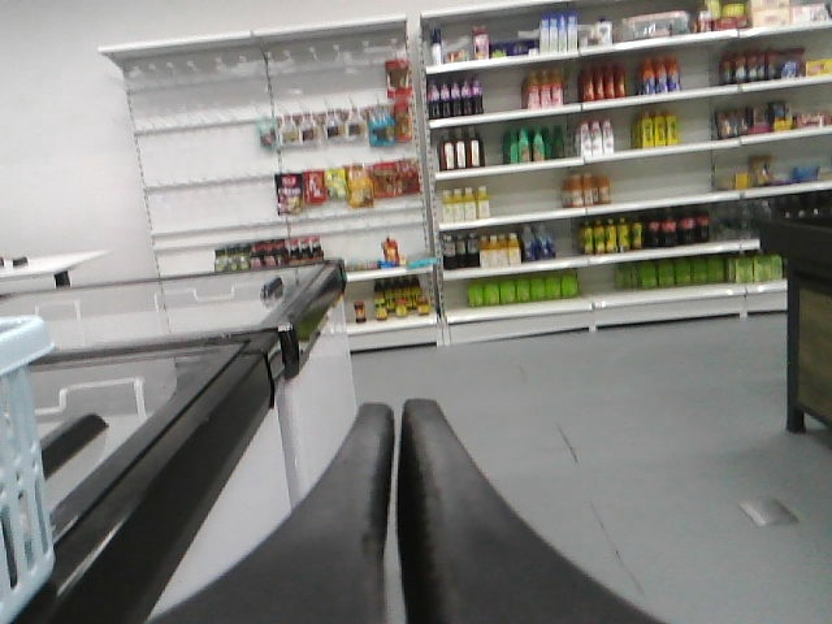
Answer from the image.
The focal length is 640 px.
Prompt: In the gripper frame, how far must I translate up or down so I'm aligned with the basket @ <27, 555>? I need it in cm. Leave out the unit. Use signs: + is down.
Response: 20.4

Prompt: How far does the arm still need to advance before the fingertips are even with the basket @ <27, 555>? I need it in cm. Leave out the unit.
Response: 18.5

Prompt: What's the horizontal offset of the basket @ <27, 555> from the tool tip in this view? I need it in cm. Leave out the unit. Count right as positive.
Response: -20.7

